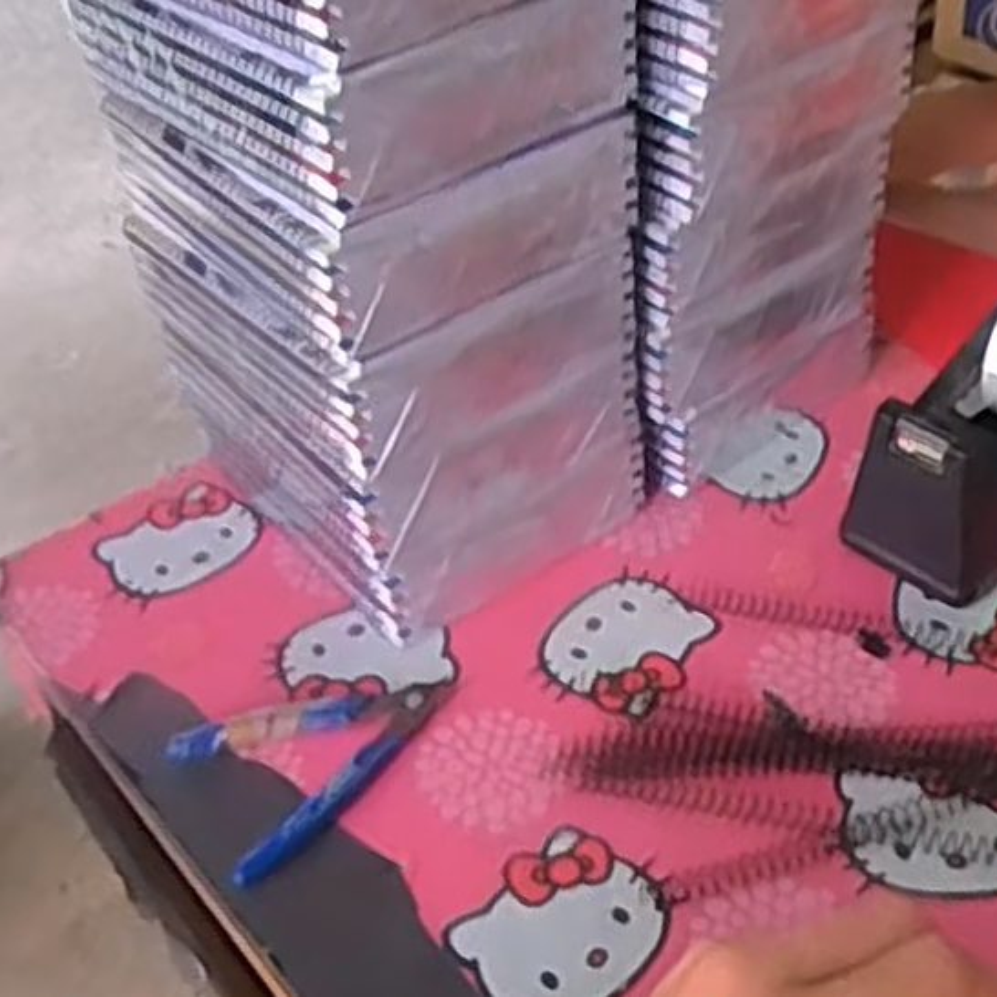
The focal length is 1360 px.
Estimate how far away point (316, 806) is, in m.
0.585
